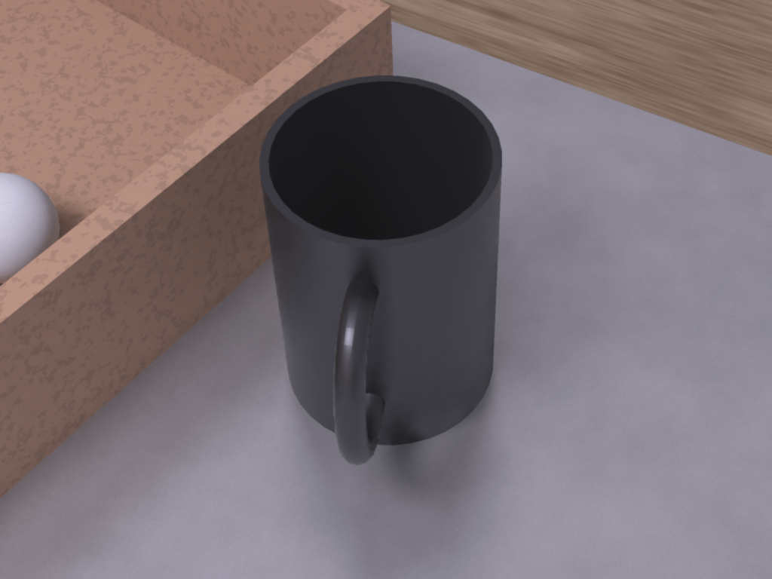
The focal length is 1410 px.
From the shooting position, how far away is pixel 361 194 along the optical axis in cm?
51.1

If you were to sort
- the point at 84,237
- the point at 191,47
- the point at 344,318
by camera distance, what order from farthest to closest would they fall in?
the point at 191,47 → the point at 84,237 → the point at 344,318

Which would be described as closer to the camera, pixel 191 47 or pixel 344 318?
pixel 344 318

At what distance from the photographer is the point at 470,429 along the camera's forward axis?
0.508m

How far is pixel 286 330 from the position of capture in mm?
490

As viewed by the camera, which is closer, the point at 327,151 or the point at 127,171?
the point at 327,151

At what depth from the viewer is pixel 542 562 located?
18.62 inches

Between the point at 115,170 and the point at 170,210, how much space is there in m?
0.110

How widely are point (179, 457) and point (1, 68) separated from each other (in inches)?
9.14

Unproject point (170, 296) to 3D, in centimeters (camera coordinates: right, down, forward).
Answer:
(-7.9, 0.3, 52.1)

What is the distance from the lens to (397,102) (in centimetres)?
47.8

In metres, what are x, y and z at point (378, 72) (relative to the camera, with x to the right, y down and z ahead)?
(-0.003, -0.086, 0.562)

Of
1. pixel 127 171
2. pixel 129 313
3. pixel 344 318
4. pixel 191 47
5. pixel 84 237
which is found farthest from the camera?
pixel 191 47

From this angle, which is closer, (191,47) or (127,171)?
(127,171)

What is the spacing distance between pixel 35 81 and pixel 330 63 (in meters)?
0.170

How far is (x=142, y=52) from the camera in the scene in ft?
2.110

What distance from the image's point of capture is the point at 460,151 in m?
0.480

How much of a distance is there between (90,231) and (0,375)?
0.184 feet

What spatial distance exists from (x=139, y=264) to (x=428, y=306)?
11.1cm

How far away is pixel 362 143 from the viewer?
0.492 metres

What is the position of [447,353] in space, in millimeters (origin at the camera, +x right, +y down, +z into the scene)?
(21, 21, 473)

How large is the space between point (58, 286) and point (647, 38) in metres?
0.613

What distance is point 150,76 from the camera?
632 millimetres
